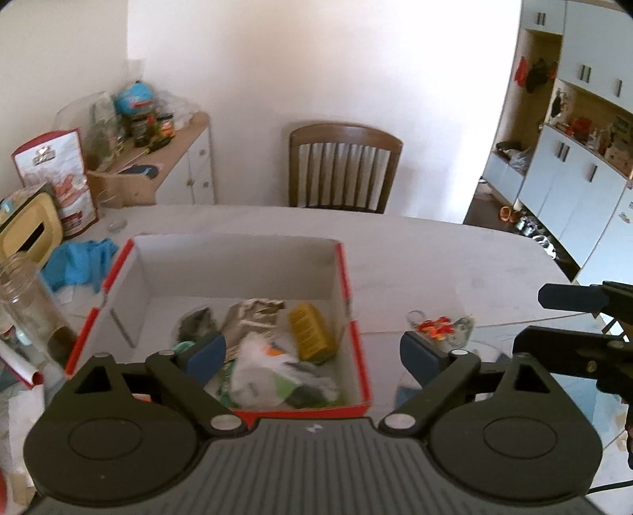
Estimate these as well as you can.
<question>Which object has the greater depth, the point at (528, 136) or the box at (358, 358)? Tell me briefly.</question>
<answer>Farther: the point at (528, 136)</answer>
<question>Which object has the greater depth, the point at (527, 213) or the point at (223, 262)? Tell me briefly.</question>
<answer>Farther: the point at (527, 213)</answer>
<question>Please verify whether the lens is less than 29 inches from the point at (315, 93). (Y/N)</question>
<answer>N</answer>
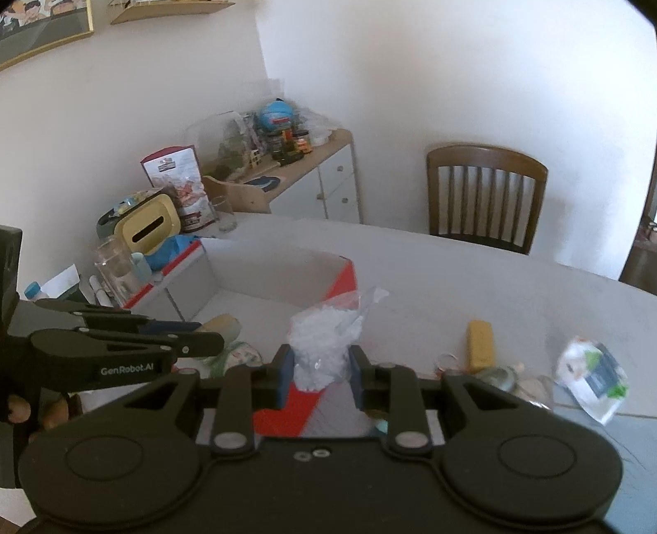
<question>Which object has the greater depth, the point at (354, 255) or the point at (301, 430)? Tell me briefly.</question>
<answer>Farther: the point at (354, 255)</answer>
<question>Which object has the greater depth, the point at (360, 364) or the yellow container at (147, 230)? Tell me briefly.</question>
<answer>Farther: the yellow container at (147, 230)</answer>
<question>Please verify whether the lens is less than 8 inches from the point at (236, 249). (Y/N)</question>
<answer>N</answer>
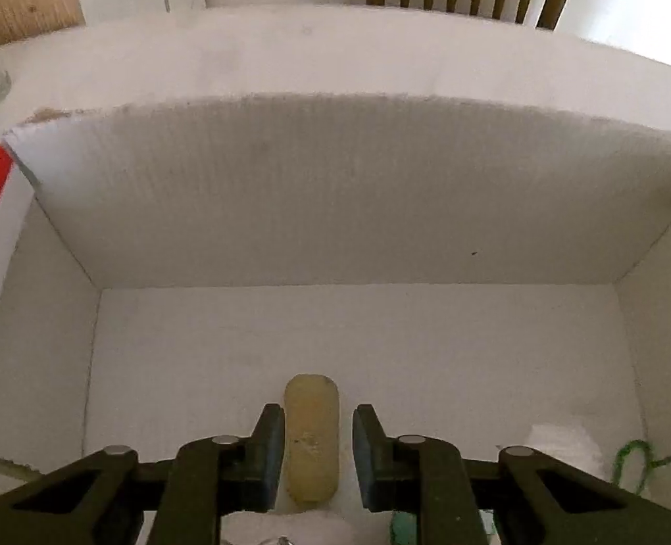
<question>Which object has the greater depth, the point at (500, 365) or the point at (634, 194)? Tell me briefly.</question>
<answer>Farther: the point at (500, 365)</answer>
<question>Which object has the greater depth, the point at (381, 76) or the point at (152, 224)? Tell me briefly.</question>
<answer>Farther: the point at (381, 76)</answer>
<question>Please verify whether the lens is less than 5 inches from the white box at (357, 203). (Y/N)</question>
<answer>N</answer>
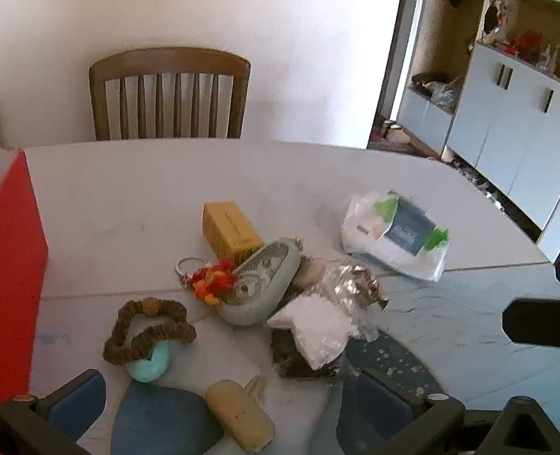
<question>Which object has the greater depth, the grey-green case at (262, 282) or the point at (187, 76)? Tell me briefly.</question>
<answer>Farther: the point at (187, 76)</answer>
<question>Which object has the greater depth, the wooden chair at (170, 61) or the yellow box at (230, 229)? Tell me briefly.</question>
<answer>Farther: the wooden chair</answer>
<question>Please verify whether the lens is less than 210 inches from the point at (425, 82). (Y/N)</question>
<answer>Y</answer>
